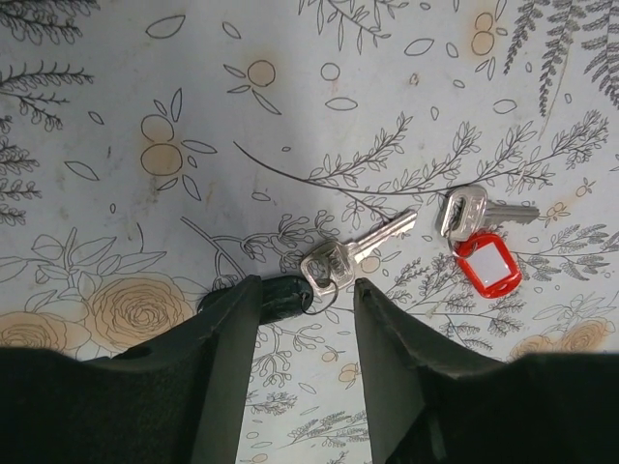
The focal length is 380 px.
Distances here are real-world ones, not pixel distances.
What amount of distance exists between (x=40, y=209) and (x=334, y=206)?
99 millimetres

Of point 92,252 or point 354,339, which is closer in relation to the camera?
point 92,252

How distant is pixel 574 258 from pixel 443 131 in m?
0.118

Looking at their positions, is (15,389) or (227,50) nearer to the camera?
(15,389)

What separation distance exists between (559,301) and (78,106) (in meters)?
0.246

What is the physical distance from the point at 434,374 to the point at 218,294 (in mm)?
110

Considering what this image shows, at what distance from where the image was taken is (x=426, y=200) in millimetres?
155

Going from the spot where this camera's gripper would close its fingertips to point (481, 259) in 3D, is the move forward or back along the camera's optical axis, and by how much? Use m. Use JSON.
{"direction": "forward", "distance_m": 0.024}

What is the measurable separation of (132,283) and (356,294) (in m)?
0.084

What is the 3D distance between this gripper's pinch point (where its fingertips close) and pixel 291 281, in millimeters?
7

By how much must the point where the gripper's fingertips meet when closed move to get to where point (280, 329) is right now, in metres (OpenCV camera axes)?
(-0.011, 0.023, 0.020)

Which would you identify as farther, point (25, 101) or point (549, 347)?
point (549, 347)

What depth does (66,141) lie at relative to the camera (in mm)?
112

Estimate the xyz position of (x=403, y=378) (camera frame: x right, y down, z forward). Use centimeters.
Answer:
(1.7, 2.7, 7.1)

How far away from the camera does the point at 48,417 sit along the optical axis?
0.119 feet

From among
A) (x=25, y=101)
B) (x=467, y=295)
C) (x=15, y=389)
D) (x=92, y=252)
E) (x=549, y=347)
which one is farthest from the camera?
(x=549, y=347)

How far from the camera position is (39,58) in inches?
3.96

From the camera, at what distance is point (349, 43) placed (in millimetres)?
119

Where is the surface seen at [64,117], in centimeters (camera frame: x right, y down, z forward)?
(-7.2, -3.5, 10.8)

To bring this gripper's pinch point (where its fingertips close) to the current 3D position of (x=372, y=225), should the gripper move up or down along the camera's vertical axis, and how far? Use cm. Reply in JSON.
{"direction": "up", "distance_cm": 2.3}

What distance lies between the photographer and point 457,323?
0.652 feet

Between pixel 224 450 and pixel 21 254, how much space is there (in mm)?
94

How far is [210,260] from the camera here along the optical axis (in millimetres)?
143

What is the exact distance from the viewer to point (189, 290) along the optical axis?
0.147 metres

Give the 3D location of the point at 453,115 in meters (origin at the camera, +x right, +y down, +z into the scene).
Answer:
(0.053, -0.046, 0.140)

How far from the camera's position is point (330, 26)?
11.5 centimetres

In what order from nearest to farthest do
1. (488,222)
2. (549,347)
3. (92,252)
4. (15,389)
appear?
(15,389)
(92,252)
(488,222)
(549,347)
